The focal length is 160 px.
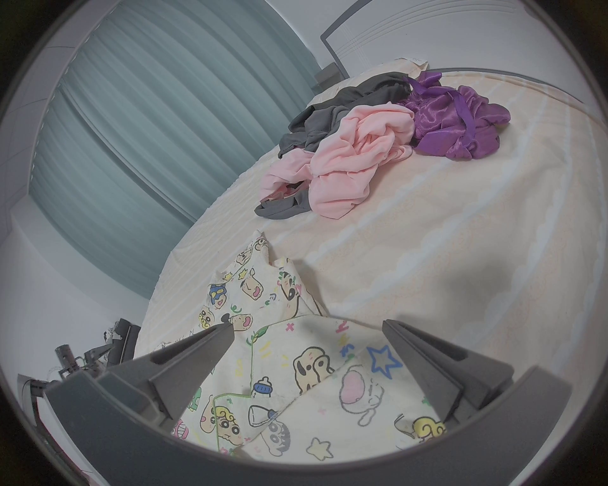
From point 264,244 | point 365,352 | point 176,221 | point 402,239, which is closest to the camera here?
point 365,352

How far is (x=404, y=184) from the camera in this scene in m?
0.180

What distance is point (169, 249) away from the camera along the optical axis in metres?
1.427

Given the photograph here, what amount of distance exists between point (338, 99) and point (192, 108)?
1301 mm

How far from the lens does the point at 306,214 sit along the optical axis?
26.9cm

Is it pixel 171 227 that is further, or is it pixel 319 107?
pixel 171 227

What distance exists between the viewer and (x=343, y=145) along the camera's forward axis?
19.2 centimetres

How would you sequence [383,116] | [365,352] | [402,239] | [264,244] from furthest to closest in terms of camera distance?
[264,244]
[383,116]
[402,239]
[365,352]

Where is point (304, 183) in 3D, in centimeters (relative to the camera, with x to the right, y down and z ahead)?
(0.2, -11.3, 30.0)

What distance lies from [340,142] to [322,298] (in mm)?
193

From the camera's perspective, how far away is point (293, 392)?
104 millimetres

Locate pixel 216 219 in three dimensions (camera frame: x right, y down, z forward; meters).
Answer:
(-0.388, -0.107, 0.674)

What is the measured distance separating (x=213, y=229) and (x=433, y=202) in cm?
65.9

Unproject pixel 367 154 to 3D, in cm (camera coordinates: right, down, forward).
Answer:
(8.1, -11.2, 18.3)

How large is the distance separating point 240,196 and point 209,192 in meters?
0.908

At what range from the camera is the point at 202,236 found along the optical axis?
2.156ft

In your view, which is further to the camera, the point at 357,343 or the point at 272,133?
the point at 272,133

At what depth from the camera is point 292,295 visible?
155 millimetres

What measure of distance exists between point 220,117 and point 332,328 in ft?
4.914

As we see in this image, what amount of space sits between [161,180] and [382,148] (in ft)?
5.415

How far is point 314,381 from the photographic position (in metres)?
0.103

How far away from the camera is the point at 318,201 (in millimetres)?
218
